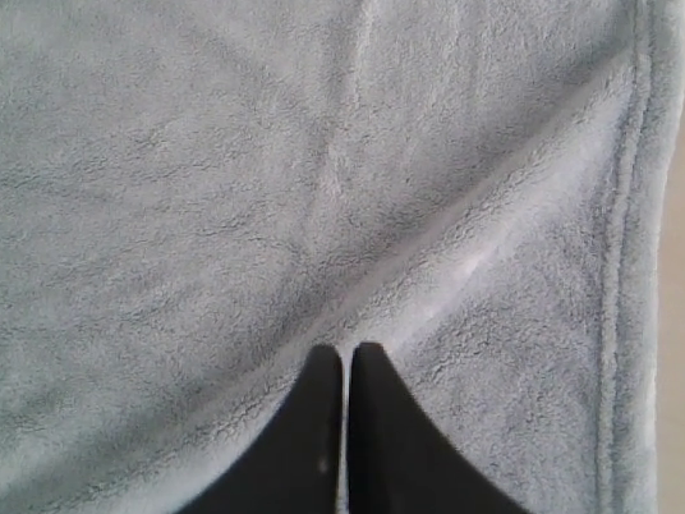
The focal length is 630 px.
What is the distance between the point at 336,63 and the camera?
32.3 cm

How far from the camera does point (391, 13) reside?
0.33 m

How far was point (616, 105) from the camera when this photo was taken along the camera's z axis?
0.30 metres

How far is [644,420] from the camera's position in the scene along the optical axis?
26.6 cm

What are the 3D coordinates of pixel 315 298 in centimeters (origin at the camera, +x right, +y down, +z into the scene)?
(-1.3, 1.9, 29.4)

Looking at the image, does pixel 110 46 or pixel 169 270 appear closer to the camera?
pixel 169 270

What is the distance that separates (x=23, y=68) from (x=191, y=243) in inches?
5.66

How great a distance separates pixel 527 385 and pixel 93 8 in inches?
11.87

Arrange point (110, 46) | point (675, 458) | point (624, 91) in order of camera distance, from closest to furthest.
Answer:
point (675, 458) → point (624, 91) → point (110, 46)

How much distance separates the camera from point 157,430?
0.29m

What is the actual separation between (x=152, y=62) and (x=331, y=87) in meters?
0.10

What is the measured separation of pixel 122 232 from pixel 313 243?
0.316 feet

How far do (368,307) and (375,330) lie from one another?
0.036 feet

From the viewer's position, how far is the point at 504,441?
0.886 ft

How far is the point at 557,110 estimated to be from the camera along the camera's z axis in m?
0.30

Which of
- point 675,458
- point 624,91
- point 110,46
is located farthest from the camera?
point 110,46

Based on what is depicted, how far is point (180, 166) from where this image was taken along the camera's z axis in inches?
12.56

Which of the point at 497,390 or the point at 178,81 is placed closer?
the point at 497,390

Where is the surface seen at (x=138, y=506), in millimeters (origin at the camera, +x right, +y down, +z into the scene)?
(-88, 107, 282)

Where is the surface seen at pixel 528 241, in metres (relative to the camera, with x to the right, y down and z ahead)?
(0.085, -0.007, 0.288)

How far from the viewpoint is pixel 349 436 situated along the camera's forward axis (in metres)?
0.10

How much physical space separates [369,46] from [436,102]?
48 mm

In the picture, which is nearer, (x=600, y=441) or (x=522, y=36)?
(x=600, y=441)
